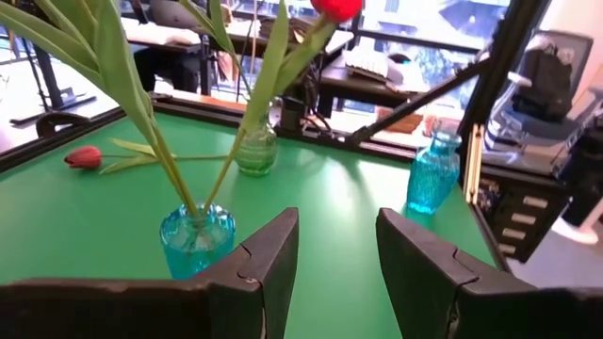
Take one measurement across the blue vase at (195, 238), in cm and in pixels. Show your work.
Physical size ~ 6.8 cm
Edge pixels: (163, 249), (234, 226)
Apparent size = sqrt((234 - 163)**2 + (249 - 226)**2) = 75 px
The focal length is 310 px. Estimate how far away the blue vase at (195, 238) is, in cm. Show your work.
Distance = focal length * physical size / apparent size = 310 * 6.8 / 75 = 28.1 cm
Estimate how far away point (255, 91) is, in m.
0.244
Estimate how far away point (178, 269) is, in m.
0.295
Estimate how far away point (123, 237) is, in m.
0.376
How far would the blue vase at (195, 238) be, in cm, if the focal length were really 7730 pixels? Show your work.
Distance = focal length * physical size / apparent size = 7730 * 6.8 / 75 = 700.9 cm
